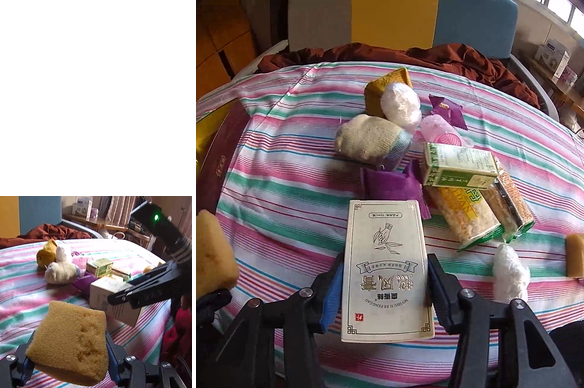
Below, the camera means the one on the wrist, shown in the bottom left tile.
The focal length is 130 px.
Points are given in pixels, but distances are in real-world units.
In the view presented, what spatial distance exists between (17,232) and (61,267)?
2.591 feet

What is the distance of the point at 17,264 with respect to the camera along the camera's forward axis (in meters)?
0.299

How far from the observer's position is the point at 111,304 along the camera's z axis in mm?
205

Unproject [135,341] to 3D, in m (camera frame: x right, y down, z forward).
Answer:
(0.075, 0.086, 0.213)

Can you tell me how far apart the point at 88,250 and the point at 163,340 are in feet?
1.360

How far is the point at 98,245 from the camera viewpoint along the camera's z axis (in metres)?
0.575

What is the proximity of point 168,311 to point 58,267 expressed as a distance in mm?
303

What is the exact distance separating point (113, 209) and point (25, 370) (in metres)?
1.868

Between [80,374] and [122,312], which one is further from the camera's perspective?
[122,312]

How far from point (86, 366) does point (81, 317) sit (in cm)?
4.2

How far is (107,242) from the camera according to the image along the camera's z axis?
2.139ft

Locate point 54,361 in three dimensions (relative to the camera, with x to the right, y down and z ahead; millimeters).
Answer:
(-26, 46, 71)

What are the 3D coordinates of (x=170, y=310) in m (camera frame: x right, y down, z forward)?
(0.212, 0.047, 0.315)

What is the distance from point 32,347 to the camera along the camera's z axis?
7.3 centimetres

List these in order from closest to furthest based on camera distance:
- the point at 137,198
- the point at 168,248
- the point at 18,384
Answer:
the point at 18,384 → the point at 168,248 → the point at 137,198

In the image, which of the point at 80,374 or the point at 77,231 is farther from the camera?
the point at 77,231

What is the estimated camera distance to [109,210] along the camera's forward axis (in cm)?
147.3

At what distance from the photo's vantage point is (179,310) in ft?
0.781

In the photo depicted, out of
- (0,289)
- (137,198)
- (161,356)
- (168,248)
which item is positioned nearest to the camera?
(168,248)

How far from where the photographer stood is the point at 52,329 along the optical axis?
8.9 centimetres

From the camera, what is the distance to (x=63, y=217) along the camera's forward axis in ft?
4.005

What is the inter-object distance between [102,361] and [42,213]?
3.511 ft

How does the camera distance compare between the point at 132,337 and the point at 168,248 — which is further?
the point at 132,337
